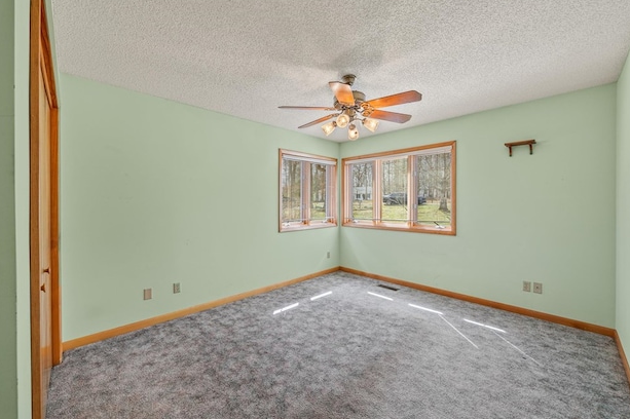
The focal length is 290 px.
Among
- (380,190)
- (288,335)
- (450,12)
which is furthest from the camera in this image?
(380,190)

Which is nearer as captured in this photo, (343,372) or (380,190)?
(343,372)

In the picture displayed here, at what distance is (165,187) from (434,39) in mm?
2962

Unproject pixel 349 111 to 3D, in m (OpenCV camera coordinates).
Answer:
(0.33, -0.93, 2.70)

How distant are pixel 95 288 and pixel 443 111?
172 inches

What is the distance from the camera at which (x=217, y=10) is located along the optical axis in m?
1.77

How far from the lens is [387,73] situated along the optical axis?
102 inches

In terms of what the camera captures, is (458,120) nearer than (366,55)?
No

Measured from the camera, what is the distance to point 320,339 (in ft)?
9.13

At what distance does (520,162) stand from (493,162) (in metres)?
0.28

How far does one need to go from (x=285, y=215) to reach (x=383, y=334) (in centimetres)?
245

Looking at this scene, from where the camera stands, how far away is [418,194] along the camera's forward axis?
14.7 ft

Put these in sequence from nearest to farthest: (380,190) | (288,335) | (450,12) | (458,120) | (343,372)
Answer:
(450,12)
(343,372)
(288,335)
(458,120)
(380,190)

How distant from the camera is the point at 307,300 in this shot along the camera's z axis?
3.86 meters

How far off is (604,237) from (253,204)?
4014mm

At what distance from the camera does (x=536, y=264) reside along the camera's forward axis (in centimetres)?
328

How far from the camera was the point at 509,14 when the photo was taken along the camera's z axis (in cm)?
182

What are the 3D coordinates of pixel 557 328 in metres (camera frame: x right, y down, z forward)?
(2.56, 1.26, 3.02)

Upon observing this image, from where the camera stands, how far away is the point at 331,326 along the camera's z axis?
10.1 ft

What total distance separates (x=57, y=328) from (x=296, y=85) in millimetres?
2958

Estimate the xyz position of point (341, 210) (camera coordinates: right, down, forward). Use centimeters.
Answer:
(51, 1, 545)

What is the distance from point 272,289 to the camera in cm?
431

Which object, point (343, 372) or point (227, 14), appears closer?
point (227, 14)
